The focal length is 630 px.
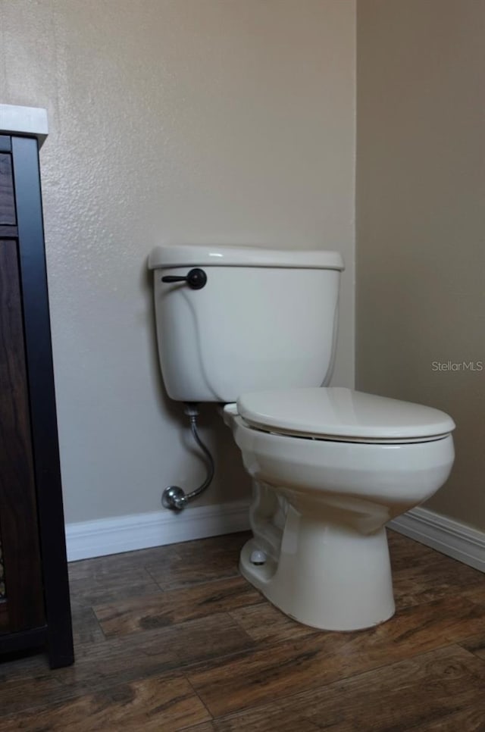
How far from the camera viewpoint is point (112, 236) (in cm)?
146

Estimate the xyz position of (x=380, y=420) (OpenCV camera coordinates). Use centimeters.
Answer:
(23, 9, 104)

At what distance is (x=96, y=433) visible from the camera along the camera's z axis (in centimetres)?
149

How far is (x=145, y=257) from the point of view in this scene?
149 cm

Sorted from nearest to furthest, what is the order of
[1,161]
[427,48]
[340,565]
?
[1,161]
[340,565]
[427,48]

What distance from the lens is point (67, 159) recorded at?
1.41m

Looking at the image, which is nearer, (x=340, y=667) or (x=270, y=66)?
(x=340, y=667)

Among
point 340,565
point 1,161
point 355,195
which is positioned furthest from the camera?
point 355,195

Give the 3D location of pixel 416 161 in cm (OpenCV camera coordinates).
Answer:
(41, -49, 150)

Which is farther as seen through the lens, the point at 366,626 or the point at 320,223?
the point at 320,223

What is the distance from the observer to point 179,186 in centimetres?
151

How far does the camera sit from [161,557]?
4.89ft

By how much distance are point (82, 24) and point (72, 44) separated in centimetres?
5

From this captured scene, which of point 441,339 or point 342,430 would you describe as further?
point 441,339

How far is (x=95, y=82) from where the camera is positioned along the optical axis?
1.41m

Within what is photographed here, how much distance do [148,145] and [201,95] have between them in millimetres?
185

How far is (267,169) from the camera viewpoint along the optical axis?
1.61 meters

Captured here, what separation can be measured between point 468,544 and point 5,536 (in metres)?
0.98

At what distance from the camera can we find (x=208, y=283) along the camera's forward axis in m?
1.37

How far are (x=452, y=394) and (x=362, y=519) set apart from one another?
479mm

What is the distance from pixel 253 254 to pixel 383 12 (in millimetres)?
739

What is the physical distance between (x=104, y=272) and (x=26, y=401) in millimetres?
563

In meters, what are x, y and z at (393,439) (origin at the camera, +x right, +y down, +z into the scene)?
(0.24, 0.11, 0.99)
